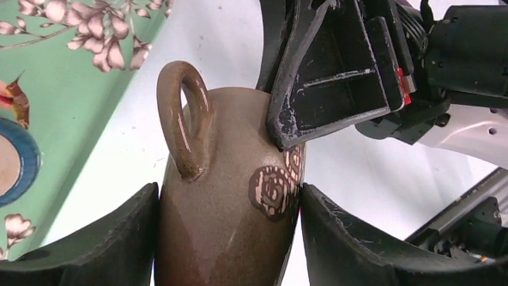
**If this photo were rotated 90 degrees clockwise, would the hummingbird be above or below the brown mug?**
Above.

**If the image is cropped to the columns between its left edge and the hummingbird's center, is the brown mug's center inside the crop?**
No.

**If the camera pans steadily, which direction, left or right, keeps the green floral tray at (75, 33) in view the longest?**
Left.

**Suppose a cable pulls the brown mug and the hummingbird toward the lens at the same speed. Does the hummingbird arrive first?**
No.

**Would the green floral tray at (75, 33) appear on the left or right if this photo were shown unmirrored?**
Left.

**Sorting the hummingbird and the brown mug by pixel row counted from the top, largest first, which ends up first in the list: the brown mug or the hummingbird?**
The brown mug.

